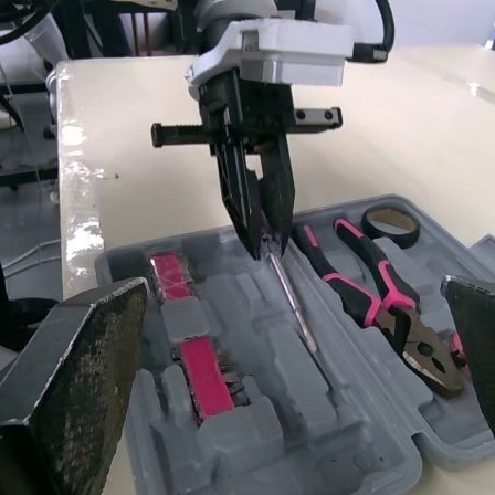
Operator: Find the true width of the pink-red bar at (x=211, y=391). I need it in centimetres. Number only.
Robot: 1.5
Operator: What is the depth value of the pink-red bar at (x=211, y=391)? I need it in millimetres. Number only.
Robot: 212
